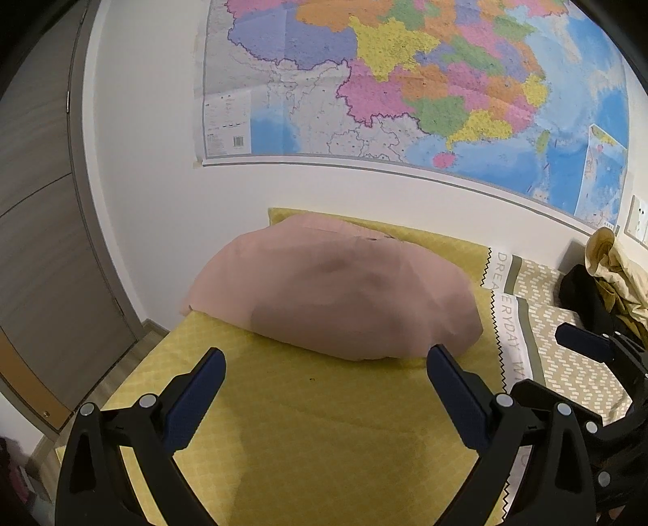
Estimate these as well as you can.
1. Find the map. Give the pixel, then the depth in cm.
(406,81), 28.1 cm
2. Nearer to camera: point (286,418), or point (216,344)? Answer in a sentence.
Point (286,418) is in front.
3. Find the yellow bed cover and give the pixel.
(307,425)
